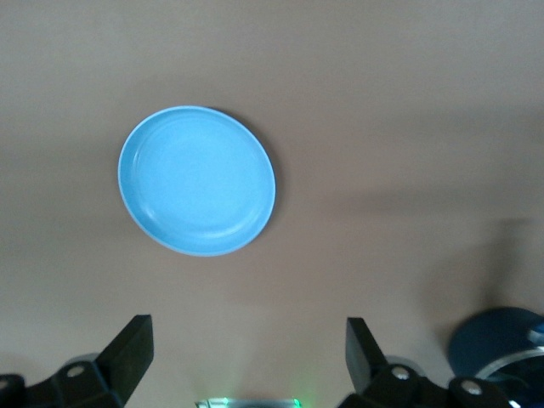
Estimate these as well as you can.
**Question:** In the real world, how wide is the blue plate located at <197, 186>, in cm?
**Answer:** 20.0

